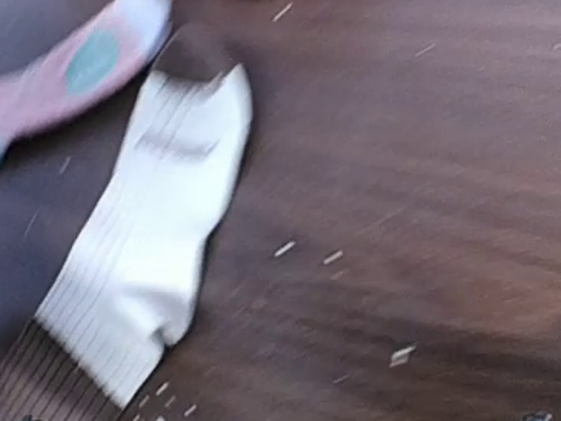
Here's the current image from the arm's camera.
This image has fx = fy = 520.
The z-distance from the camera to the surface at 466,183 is 20.2 cm.
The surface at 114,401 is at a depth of 21.0 cm.
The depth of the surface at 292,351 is 19.5 cm.
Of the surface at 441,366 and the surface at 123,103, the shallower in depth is the surface at 441,366.
